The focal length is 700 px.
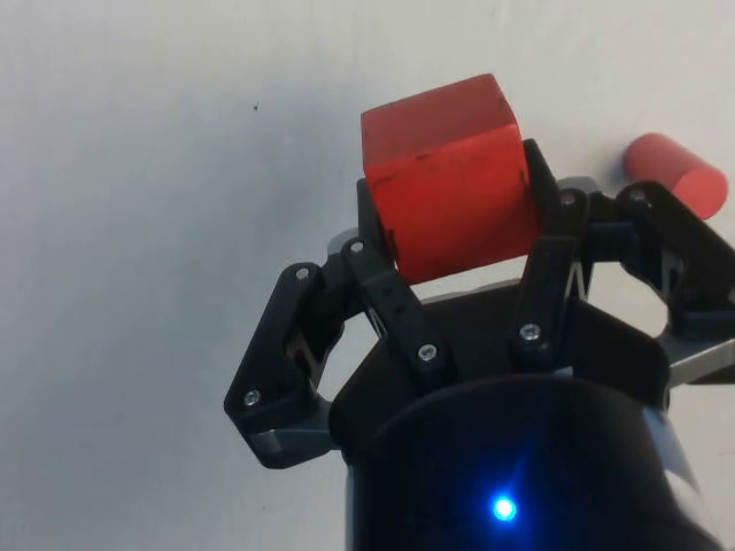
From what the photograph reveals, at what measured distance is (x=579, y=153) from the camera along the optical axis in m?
0.391

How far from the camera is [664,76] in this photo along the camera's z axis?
0.374 metres

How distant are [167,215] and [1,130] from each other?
0.305ft

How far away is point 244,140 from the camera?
379mm

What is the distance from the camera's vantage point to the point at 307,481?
0.494 metres

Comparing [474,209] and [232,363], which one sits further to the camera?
[232,363]

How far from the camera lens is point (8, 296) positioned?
41.6 centimetres

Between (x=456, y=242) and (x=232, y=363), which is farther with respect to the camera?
(x=232, y=363)

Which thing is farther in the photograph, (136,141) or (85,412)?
(85,412)

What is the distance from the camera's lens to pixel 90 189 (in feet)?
1.272

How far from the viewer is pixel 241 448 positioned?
477 mm

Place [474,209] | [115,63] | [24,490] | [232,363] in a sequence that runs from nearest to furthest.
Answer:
[474,209] → [115,63] → [232,363] → [24,490]

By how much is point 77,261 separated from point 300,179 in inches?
5.47

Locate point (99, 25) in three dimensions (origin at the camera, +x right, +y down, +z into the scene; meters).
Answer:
(-0.134, -0.130, 0.349)

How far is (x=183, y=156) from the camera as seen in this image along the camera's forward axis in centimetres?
38.1

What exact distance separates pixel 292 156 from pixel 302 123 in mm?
19

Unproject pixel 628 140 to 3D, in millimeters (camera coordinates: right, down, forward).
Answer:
(143, -82, 389)

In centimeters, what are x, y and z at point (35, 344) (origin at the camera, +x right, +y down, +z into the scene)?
(-20.5, 3.5, 43.2)

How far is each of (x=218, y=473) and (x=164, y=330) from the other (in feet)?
0.389

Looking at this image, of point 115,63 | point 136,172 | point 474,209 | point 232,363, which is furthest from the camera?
point 232,363

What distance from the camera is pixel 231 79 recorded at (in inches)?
14.33

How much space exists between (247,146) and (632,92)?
20.9 centimetres

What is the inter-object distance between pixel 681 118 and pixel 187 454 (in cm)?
37.1
